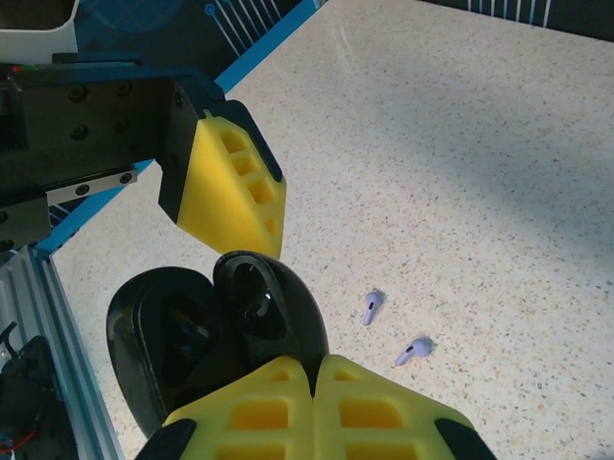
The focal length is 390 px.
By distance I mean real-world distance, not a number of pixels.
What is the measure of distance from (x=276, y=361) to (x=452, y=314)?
30.4 cm

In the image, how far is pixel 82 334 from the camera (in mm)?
519

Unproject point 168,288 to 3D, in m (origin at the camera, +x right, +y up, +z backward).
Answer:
(-0.030, -0.013, -0.083)

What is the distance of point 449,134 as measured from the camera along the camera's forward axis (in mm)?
452

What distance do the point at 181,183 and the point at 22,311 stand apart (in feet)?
1.97

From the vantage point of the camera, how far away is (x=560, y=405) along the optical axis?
0.29m

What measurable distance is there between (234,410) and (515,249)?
0.36 meters

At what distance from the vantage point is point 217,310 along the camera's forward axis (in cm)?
8.9

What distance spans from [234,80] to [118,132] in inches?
23.69

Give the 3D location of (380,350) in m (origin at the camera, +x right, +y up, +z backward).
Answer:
(0.069, -0.113, -0.360)

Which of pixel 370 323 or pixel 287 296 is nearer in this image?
pixel 287 296

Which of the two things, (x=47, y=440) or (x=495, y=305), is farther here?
(x=47, y=440)

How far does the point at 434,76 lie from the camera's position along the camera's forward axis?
1.664 ft

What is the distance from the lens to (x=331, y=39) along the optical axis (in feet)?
2.09

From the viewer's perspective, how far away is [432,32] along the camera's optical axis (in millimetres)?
550

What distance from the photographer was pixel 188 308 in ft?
0.28

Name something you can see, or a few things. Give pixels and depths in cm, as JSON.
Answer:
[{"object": "black charging case", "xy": [238, 320], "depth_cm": 9.0}]

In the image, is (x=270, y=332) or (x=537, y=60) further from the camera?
(x=537, y=60)
